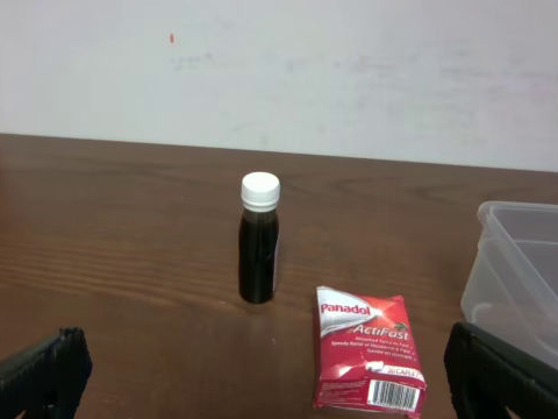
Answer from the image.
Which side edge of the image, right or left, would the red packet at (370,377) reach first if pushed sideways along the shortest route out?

right

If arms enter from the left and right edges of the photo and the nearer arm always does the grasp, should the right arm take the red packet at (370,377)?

yes

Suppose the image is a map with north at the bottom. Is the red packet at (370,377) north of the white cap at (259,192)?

yes

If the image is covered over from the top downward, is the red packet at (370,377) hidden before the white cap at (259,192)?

no

